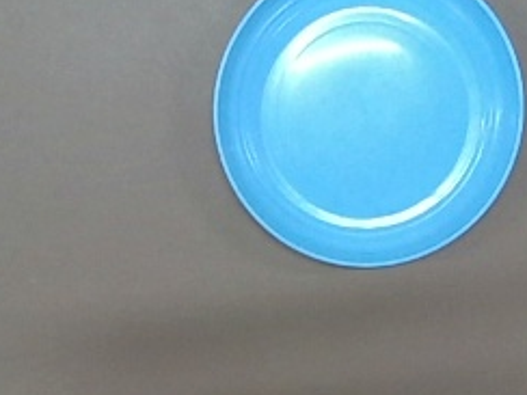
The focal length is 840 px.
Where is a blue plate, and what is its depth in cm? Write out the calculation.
Location: (370, 100)
Edge pixels: (214, 110), (523, 110)
Size in the image = 523 - 214 = 309 px
Physical size ≈ 19.7 cm
Distance = focal length · physical size / size in the image = 840 · 19.7 / 309 = 53.6 cm
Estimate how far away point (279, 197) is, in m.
0.549
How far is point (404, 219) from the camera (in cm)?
55.7
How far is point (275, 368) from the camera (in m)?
0.585
